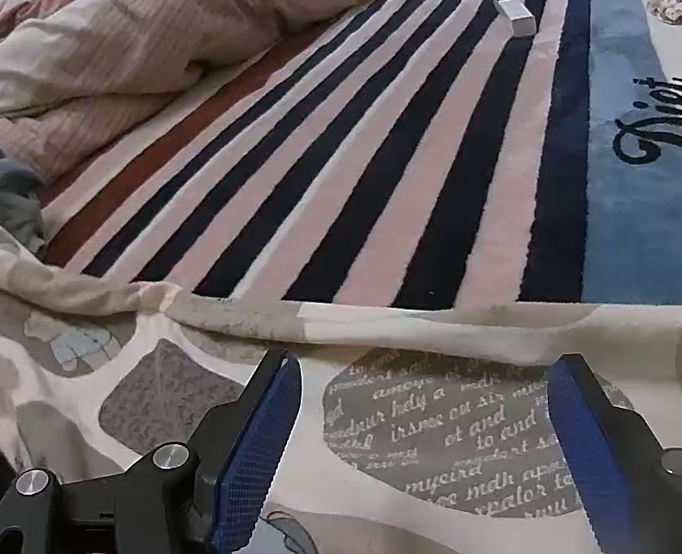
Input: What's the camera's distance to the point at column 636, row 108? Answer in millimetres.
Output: Depth: 314 millimetres.
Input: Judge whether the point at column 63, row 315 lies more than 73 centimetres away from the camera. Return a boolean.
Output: false
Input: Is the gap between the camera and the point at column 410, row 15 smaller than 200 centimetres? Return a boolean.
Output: true
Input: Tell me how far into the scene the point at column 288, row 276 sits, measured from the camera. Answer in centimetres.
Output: Approximately 30.0 centimetres.
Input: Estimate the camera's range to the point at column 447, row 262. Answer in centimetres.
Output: It's 26.5 centimetres away.
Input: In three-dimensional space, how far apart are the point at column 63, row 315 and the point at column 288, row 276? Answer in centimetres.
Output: 16.4 centimetres or so.
